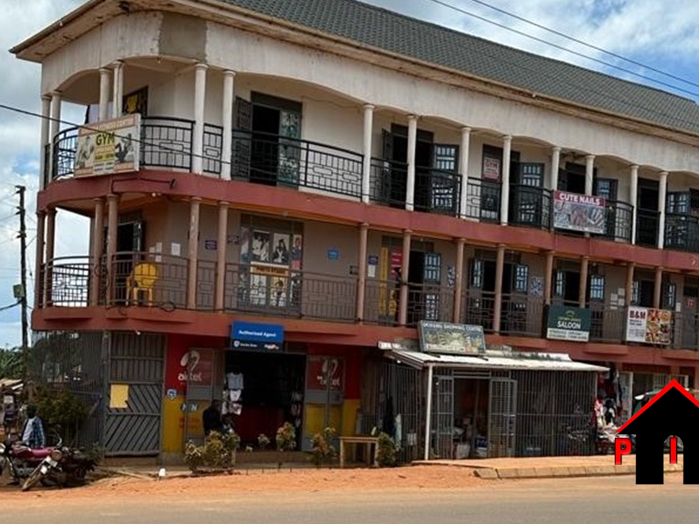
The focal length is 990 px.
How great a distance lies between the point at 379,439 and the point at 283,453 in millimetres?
2256

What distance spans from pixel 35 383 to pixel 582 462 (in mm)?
12380

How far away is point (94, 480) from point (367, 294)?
803 cm

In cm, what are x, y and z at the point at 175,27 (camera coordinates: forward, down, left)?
(2008, -473, 351)

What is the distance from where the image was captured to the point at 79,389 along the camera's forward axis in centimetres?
2044

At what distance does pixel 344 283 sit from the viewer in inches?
905

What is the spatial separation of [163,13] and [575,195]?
1207 centimetres

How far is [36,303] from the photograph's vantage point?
22748 millimetres

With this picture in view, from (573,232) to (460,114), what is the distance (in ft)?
16.0

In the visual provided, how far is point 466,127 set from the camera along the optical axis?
2433 centimetres

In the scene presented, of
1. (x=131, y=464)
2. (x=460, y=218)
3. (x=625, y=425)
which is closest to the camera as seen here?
(x=625, y=425)

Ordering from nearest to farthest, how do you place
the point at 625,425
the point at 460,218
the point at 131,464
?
the point at 625,425
the point at 131,464
the point at 460,218

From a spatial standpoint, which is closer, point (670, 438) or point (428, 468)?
point (670, 438)

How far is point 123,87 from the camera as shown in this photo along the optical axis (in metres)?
22.2

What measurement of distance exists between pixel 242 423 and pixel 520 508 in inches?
380

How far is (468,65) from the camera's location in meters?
25.9

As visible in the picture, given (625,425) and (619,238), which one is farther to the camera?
(619,238)

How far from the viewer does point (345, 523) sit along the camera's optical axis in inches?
456

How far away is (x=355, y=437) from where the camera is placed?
69.5 feet

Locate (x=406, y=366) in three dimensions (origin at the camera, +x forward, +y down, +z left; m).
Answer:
(22.13, 2.35, -1.28)

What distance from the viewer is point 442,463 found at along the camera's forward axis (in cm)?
2047

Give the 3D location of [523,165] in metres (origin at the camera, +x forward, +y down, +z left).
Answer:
(26.55, -2.60, -4.68)
